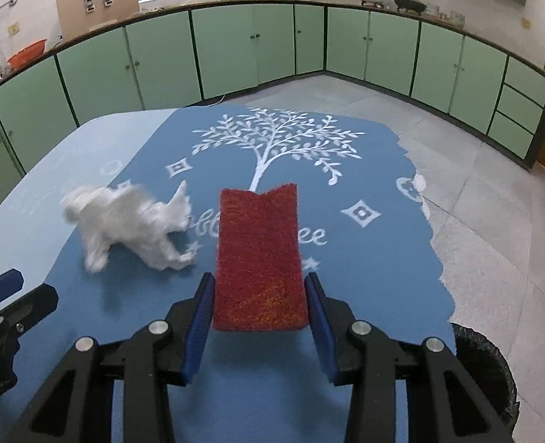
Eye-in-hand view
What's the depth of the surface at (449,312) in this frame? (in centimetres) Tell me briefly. From the lens, the surface at (449,312) is about 13.8 centimetres away.
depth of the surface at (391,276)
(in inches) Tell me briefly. The estimated depth of the surface at (391,276) from the camera is 6.4 inches.
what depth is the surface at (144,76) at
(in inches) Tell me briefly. The distance between the lens and the surface at (144,76) is 48.0 inches.
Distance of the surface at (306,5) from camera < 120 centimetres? no
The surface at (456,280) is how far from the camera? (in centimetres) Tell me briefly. From where the picture was taken, the surface at (456,280) is about 67.3 centimetres away.
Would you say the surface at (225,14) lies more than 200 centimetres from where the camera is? no
